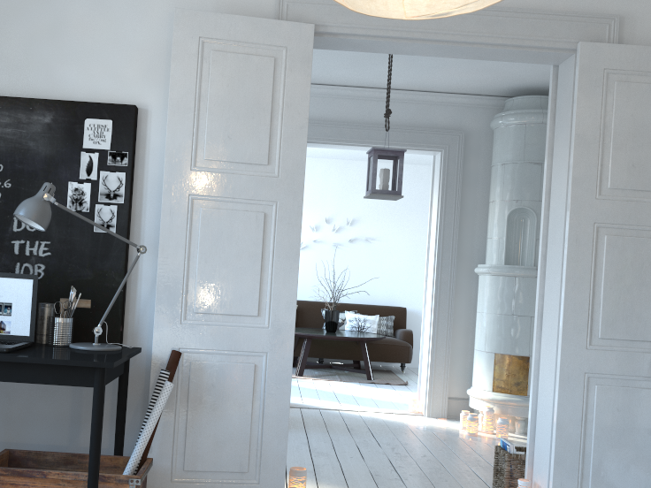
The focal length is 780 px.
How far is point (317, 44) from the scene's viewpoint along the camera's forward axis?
4.00 m

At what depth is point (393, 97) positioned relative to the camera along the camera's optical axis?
6.90 meters

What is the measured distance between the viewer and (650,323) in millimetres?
3834

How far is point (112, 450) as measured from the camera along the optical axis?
3711mm

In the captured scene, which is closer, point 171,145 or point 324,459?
point 171,145

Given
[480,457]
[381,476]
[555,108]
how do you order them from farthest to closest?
[480,457], [381,476], [555,108]

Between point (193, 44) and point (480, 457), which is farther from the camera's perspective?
point (480, 457)

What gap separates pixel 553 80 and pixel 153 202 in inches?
85.5

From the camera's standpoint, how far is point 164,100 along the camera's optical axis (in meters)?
3.80

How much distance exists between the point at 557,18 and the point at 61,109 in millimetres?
2432

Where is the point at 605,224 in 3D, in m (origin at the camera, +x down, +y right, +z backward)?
(-0.09, 1.33, -3.84)

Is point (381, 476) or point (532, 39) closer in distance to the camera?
point (532, 39)

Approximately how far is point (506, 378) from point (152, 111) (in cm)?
383

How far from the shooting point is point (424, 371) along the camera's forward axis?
698cm

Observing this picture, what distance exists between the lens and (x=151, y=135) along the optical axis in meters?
3.79

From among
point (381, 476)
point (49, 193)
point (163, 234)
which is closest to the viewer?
point (49, 193)

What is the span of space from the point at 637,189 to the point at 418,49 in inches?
49.4

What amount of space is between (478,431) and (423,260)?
4.84 meters

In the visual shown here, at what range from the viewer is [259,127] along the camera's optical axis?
372cm

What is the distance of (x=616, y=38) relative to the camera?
3.92m

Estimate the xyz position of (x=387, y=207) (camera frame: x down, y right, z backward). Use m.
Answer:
(-0.50, 0.86, -10.94)

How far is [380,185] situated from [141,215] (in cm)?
194

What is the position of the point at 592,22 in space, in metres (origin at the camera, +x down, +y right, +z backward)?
(-1.07, 1.28, -3.92)
